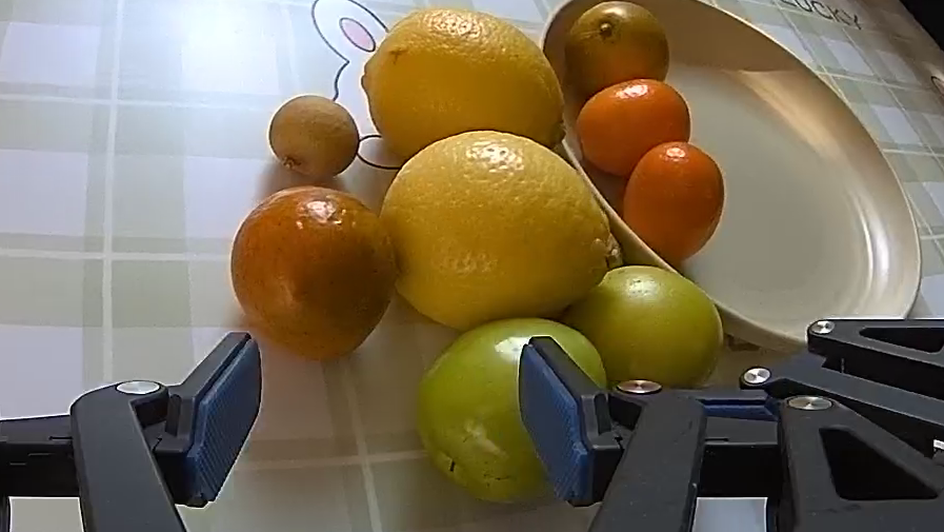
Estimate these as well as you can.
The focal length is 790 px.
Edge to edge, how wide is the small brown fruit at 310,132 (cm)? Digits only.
2.7
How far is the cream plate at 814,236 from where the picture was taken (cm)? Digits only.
30.1
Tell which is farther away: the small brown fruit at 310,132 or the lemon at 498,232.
small brown fruit
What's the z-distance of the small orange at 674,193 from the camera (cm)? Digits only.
24.6
